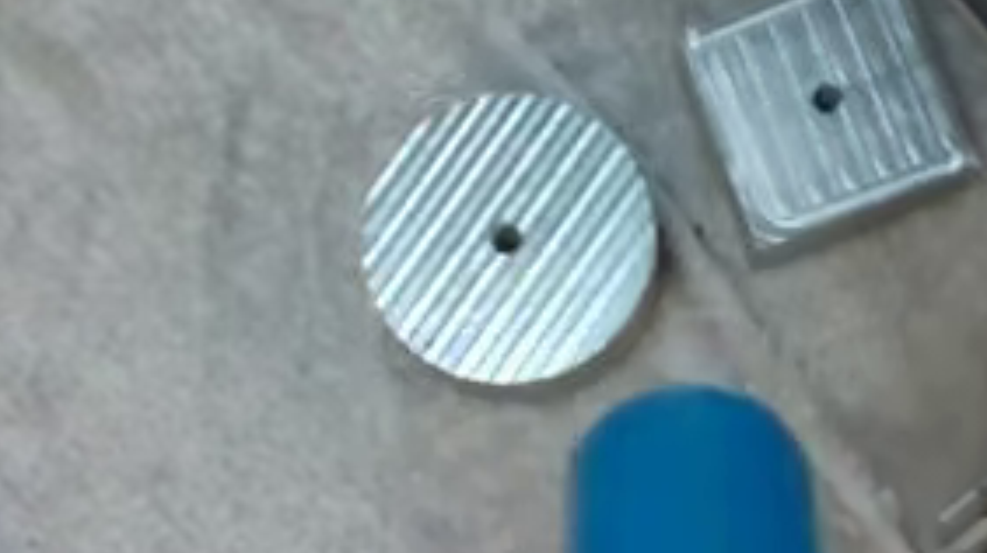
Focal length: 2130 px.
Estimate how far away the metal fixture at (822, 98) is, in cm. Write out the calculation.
Real size ≈ 4.0 cm
Edges: (784, 0), (870, 218)
Size in the image = √((870 − 784)² + (218 − 0)²) = 234 px
Distance = focal length × real size / size in the image = 2130 × 4.0 / 234 = 36.4 cm
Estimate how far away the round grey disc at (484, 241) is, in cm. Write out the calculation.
Real size ≈ 4.9 cm
Edges: (365, 241), (656, 241)
Size in the image = 656 − 365 = 291 px
Distance = focal length × real size / size in the image = 2130 × 4.9 / 291 = 35.9 cm
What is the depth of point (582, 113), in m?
0.358
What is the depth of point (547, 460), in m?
0.377
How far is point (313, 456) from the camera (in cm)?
37.9
